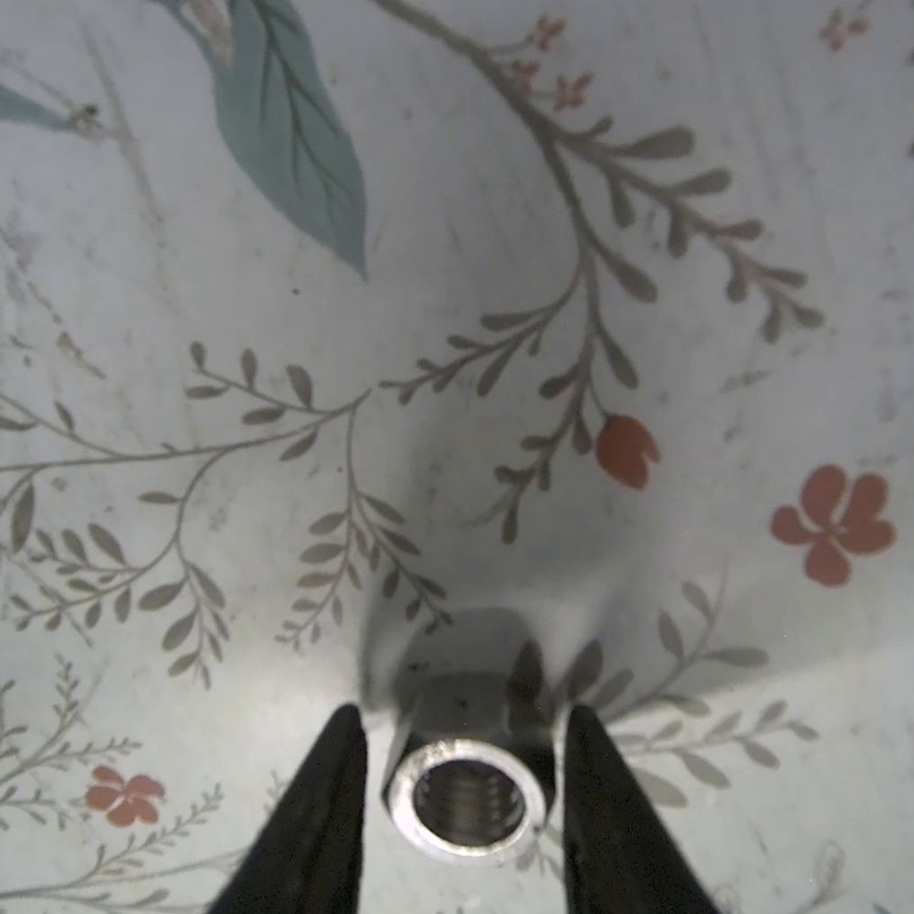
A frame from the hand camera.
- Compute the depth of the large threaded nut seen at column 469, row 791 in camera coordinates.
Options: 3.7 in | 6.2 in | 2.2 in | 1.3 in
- 3.7 in
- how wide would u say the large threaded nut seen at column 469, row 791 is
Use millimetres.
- 24 mm
